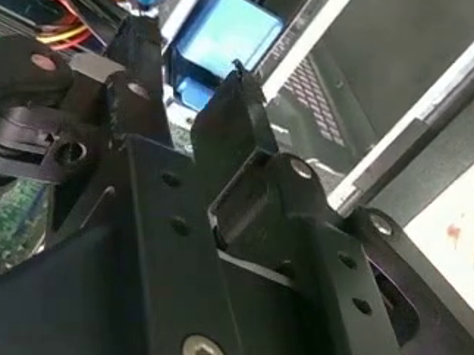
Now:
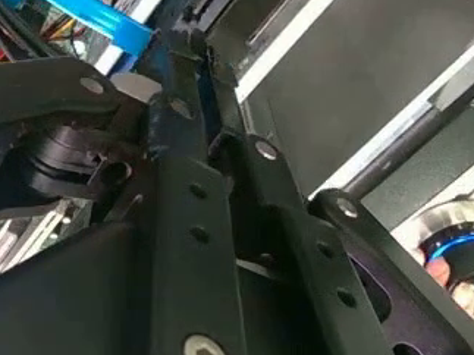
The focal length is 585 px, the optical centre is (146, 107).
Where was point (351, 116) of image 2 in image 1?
[431, 47]
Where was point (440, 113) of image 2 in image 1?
out of view
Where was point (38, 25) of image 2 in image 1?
out of view
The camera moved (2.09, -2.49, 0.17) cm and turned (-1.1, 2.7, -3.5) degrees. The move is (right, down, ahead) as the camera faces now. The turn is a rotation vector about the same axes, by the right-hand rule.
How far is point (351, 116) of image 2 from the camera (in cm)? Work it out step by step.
Match in image 1: (431, 47)
Lens distortion: small
With the camera's turn undone = (431, 47) rotated by (1.1, -2.7, 3.5) degrees = (402, 53)
Disparity in y = 53 − 116 = -63 px
Pixels from centre = 53 − 107 = -54 px
Depth = (focal length × move down − pixels from centre × move ahead) ÷ disparity = (585 × (-2.49) − (-54) × 0.17) ÷ (-63) = (-1456.65 − (-9.18)) ÷ (-63) = -1447.47 ÷ (-63) = 23.0 cm
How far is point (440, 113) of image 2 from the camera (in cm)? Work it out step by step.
Match in image 1: out of view, so can't triangulate
Depth by eye ≈ 16.7 cm
